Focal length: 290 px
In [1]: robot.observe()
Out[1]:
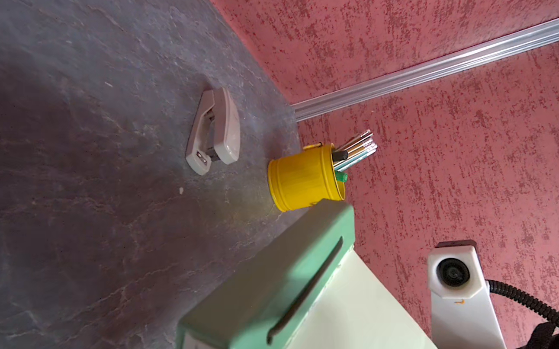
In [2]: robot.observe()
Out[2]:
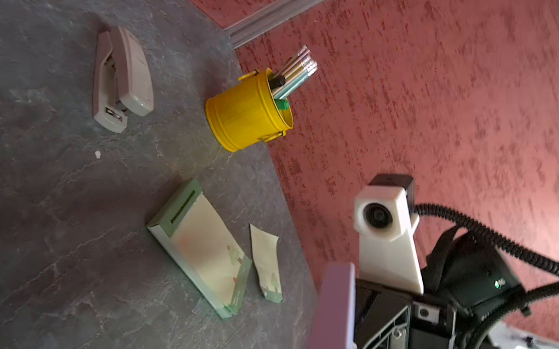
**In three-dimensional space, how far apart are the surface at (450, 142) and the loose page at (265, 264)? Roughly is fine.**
50 cm

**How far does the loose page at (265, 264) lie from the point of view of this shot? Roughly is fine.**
51 cm

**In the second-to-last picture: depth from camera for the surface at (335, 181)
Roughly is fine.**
47 cm

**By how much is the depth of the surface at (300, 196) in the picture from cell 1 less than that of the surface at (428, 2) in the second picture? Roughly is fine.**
16 cm

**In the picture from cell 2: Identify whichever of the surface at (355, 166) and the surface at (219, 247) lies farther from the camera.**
the surface at (355, 166)

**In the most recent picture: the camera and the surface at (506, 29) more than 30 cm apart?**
yes

